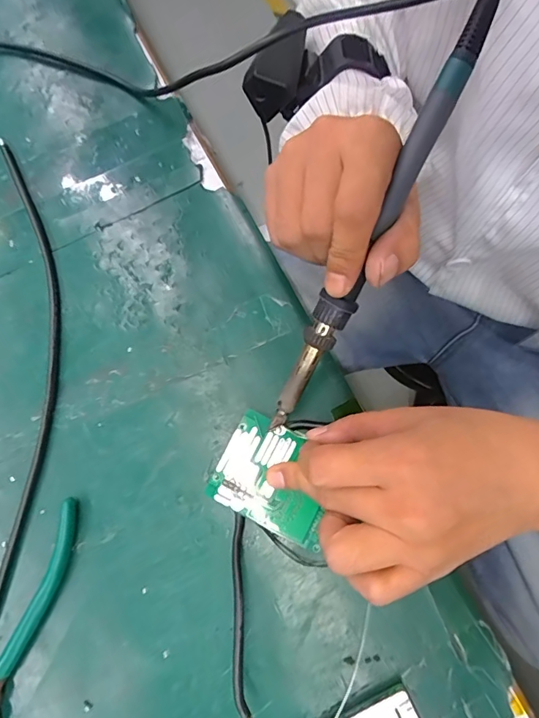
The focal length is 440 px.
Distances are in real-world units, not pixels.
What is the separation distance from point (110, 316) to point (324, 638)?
0.25 m

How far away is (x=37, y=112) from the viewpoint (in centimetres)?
35.8

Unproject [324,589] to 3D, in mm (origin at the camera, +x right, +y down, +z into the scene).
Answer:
(34, 142, 261)

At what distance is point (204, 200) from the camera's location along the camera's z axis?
0.33 metres

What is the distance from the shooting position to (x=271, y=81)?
0.30m

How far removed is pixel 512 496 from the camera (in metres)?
0.20

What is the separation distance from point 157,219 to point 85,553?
23.2 cm

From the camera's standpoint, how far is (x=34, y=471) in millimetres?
290

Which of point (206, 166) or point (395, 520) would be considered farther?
point (206, 166)

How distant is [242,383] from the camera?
296 mm

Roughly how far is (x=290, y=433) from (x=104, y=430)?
0.406 ft

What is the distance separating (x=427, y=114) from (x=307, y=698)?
1.064 feet

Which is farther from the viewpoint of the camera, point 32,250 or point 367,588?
point 32,250

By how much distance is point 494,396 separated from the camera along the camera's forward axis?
458 mm

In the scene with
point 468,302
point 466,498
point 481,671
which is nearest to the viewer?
point 466,498

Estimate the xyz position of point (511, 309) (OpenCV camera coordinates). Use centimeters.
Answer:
(20.9, -4.2, 37.2)

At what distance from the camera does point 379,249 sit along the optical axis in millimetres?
222

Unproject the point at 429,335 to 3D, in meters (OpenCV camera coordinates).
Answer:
(0.176, -0.025, 0.477)

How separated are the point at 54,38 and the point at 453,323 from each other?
17.03 inches

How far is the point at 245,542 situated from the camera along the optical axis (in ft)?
0.89

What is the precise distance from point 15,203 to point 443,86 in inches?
11.65

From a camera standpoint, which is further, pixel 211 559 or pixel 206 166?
pixel 206 166

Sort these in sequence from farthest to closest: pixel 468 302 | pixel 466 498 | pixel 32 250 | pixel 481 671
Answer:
pixel 468 302 → pixel 32 250 → pixel 481 671 → pixel 466 498
